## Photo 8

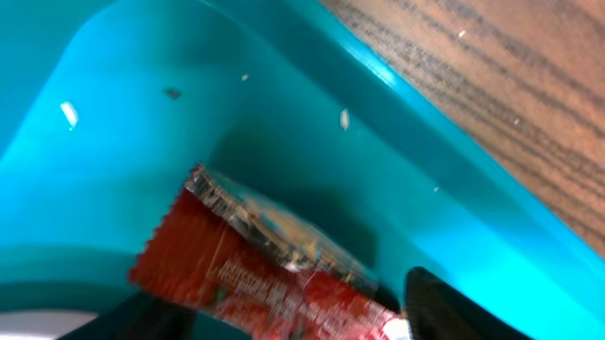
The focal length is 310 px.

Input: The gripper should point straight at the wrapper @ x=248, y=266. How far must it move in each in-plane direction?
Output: Left by 0.012 meters, up by 0.020 meters.
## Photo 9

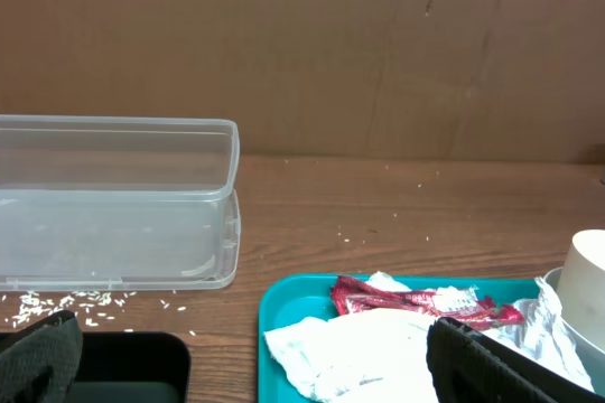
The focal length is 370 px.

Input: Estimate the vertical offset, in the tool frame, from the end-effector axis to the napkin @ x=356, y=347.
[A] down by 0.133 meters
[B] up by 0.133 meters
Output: [A] down by 0.133 meters
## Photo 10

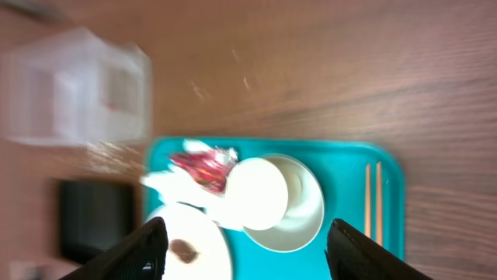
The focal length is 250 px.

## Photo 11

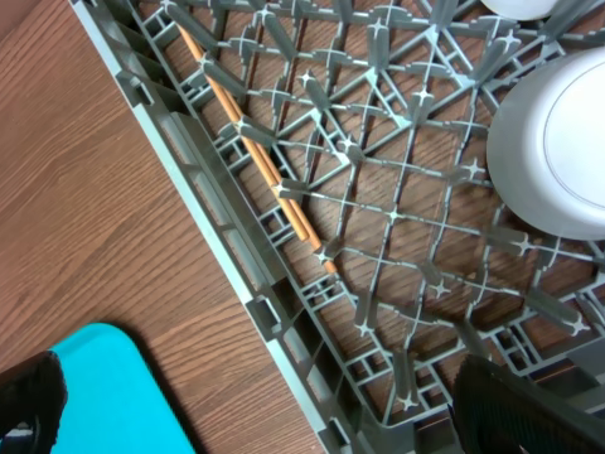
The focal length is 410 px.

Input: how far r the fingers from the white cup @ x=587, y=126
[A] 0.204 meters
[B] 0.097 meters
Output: [A] 0.204 meters
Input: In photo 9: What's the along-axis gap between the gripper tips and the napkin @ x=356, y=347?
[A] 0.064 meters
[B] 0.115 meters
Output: [B] 0.115 meters
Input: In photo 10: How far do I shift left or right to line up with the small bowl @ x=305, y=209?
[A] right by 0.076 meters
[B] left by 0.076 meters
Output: [A] right by 0.076 meters
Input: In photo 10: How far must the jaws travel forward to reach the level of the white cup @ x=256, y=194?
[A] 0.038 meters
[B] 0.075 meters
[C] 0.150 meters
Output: [C] 0.150 meters
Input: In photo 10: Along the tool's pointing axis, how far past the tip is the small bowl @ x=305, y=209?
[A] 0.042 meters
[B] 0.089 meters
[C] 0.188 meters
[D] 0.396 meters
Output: [C] 0.188 meters
